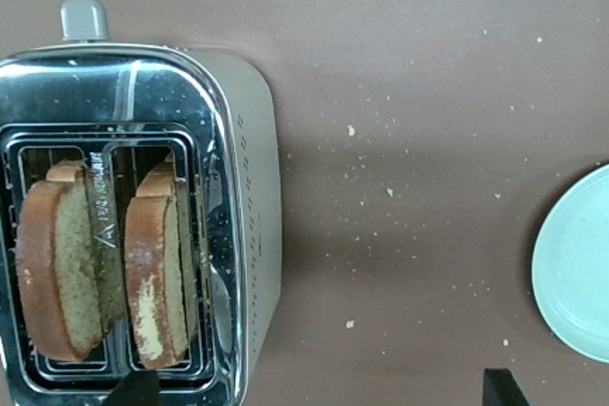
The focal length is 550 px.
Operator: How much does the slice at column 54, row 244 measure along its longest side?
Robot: 0.097 m.
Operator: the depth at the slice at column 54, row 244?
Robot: 0.272 m.
